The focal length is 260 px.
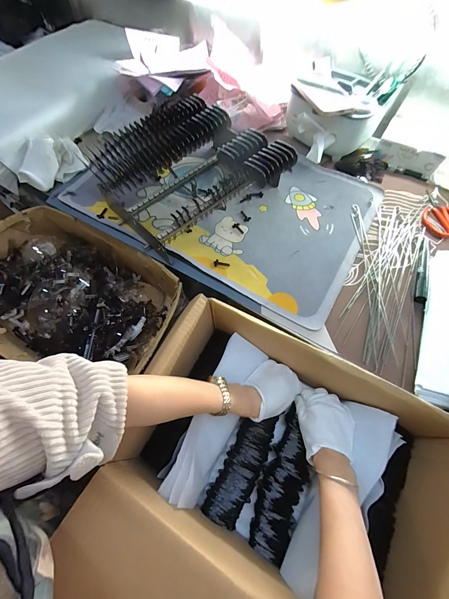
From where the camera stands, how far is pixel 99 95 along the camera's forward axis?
69.5cm

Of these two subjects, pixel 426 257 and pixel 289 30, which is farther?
pixel 289 30

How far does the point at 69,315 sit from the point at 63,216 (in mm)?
217

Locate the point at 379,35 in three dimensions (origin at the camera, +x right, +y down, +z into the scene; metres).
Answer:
(0.349, -0.590, 0.609)

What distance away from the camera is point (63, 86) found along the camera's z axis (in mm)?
702

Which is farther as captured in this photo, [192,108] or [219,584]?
[192,108]

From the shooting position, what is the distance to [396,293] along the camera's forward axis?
46.6cm

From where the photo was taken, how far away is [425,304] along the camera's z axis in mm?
448

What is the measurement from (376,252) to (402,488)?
1.322ft

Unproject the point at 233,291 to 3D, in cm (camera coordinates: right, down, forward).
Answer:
(1.7, -1.3, 46.3)

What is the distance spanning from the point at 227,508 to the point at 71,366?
1.093ft

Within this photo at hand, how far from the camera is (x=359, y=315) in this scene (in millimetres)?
441

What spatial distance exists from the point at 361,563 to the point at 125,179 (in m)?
0.64

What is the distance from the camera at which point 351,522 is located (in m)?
0.29

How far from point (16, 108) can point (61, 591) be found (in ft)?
3.52

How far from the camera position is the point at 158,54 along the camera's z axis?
0.76m

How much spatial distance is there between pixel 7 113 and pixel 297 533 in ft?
4.02

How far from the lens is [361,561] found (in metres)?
0.26

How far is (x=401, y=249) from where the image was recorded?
513 millimetres

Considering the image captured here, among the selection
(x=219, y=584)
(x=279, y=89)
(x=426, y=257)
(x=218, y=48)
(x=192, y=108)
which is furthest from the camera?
(x=279, y=89)

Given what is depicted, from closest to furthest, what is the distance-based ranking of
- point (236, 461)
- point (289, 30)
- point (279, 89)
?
point (236, 461) < point (289, 30) < point (279, 89)

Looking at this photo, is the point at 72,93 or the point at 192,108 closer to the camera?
the point at 192,108

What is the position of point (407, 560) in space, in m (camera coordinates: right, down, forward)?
(0.249, 0.355, 0.348)
